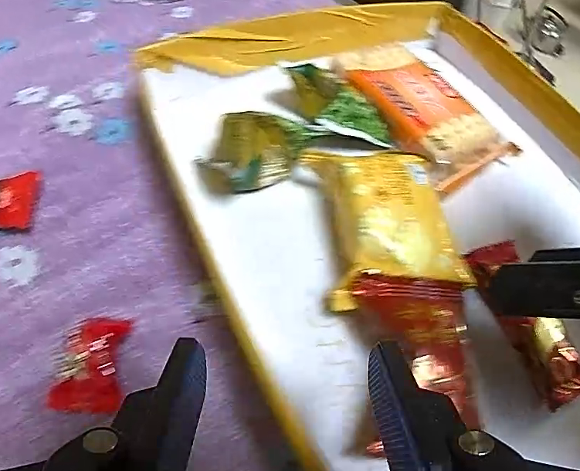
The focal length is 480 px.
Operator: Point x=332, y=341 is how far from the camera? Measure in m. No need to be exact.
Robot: approximately 0.19 m
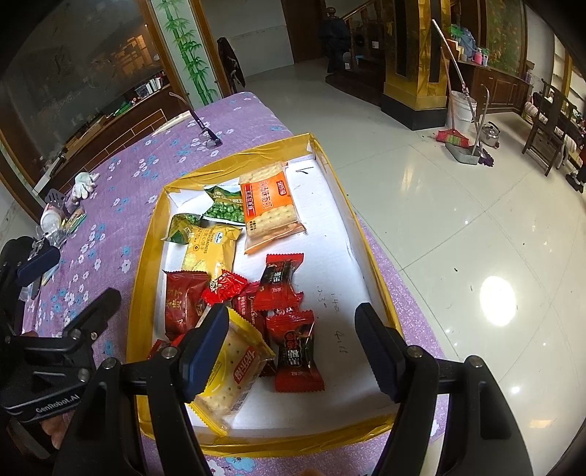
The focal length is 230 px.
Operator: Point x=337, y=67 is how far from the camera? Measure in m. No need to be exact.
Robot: approximately 2.36 m
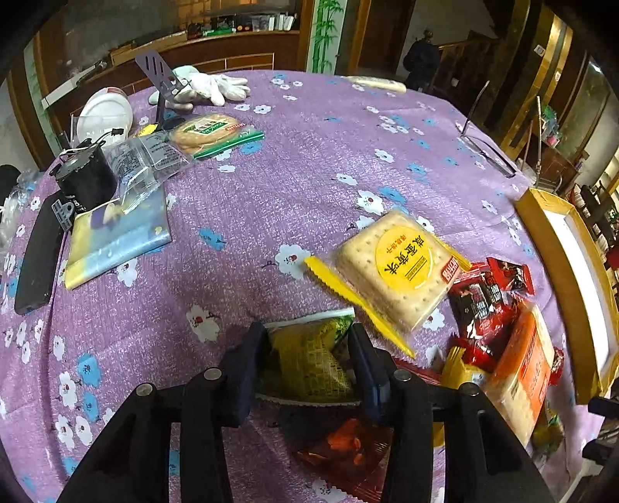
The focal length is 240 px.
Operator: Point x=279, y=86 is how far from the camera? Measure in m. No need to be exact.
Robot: approximately 0.32 m
